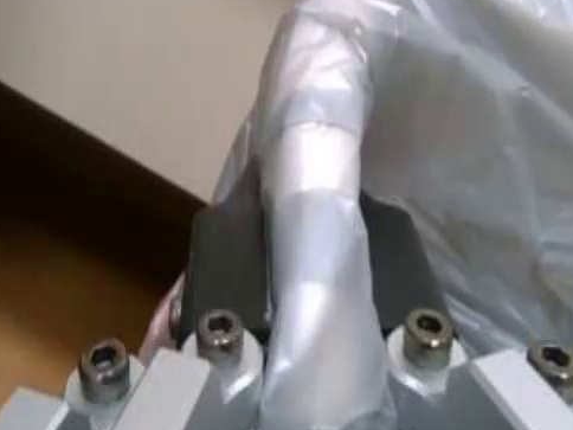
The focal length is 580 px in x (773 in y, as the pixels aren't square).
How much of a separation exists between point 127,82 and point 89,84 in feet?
0.07

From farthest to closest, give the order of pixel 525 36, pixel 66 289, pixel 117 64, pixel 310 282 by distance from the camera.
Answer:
pixel 66 289
pixel 117 64
pixel 525 36
pixel 310 282

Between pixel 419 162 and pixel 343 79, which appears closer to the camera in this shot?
pixel 343 79

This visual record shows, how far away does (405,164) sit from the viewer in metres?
0.14

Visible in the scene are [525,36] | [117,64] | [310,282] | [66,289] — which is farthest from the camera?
[66,289]

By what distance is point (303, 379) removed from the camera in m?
0.10

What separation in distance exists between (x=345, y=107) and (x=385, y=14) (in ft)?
0.06

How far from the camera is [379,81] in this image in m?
0.13

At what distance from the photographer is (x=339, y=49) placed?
11.9 cm

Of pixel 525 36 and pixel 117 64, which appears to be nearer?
pixel 525 36

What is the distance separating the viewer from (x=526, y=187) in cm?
14.7

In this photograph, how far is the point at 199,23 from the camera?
297 mm

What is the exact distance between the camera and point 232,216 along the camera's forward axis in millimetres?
121

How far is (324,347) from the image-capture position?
99 millimetres

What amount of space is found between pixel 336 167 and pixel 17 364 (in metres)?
0.43

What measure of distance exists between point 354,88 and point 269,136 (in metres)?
0.02

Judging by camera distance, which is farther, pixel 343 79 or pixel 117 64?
pixel 117 64

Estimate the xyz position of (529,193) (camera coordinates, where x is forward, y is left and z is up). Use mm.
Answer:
(148, -60, 4)

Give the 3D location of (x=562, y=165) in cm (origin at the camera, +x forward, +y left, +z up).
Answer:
(14.4, -6.6, 0.9)

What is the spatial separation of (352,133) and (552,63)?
2.00 inches

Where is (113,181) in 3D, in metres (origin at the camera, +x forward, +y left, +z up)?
(0.646, 0.198, 0.029)

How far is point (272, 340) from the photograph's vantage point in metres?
0.10

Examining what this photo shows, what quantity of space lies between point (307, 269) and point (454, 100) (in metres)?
0.06
